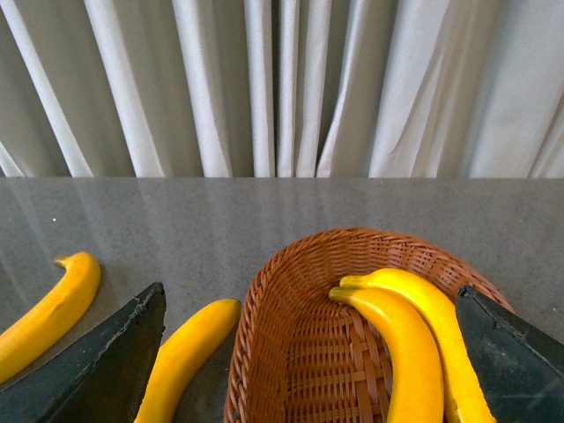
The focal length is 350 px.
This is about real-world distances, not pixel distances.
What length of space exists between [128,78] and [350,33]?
36.1 cm

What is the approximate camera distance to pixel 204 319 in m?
0.341

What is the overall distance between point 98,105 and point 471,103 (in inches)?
26.33

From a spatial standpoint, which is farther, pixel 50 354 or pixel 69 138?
pixel 69 138

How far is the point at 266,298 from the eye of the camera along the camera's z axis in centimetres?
33.4

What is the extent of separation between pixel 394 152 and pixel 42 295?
22.43 inches

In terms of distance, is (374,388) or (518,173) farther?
(518,173)

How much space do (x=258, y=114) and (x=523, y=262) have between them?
0.451m

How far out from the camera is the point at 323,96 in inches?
23.14

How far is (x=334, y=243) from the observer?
0.400 metres

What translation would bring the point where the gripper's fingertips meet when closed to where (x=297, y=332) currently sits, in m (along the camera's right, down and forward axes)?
(0.007, 0.095, 0.252)

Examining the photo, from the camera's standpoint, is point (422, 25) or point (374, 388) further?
point (422, 25)

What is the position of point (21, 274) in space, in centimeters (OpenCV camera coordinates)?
(-33.9, 7.7, 45.2)

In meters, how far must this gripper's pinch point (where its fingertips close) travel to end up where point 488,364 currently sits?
0.048

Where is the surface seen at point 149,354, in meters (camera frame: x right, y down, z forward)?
(-0.034, 0.035, 0.088)

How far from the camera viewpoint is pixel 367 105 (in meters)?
0.601

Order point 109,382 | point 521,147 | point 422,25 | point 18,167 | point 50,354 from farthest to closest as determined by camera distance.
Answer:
1. point 18,167
2. point 521,147
3. point 422,25
4. point 50,354
5. point 109,382

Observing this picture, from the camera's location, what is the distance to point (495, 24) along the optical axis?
52.4 cm

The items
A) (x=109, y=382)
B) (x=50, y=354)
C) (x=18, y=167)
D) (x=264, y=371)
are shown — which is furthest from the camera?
(x=18, y=167)

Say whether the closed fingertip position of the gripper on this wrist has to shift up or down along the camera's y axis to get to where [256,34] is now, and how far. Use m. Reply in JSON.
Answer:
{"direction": "up", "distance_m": 0.294}

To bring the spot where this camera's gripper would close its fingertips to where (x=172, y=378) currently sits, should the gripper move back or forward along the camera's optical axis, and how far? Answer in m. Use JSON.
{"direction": "forward", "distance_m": 0.193}

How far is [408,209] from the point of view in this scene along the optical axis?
1.882 feet

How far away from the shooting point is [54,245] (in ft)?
1.650

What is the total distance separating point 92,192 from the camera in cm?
63.1

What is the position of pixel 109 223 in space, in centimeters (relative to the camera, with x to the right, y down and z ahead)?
(-27.1, 1.2, 54.9)

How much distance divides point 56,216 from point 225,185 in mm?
281

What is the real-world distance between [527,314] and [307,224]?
0.296 meters
